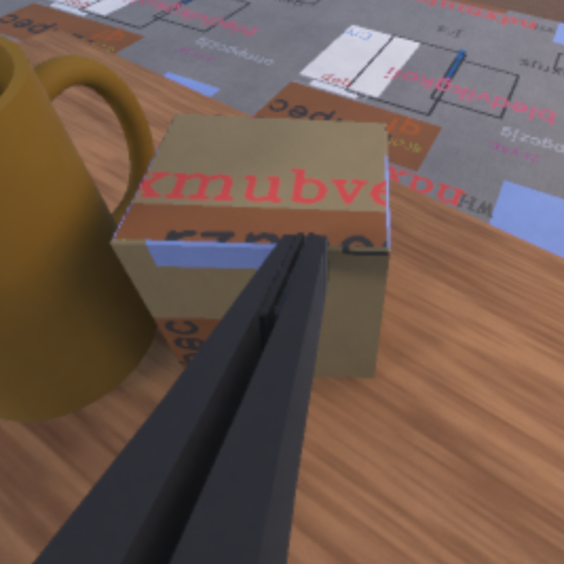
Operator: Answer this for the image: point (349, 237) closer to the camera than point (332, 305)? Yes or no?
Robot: yes
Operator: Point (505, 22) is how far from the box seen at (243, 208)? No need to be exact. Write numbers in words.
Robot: thirty-six centimetres
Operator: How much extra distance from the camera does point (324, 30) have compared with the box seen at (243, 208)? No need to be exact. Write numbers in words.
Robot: twenty-two centimetres
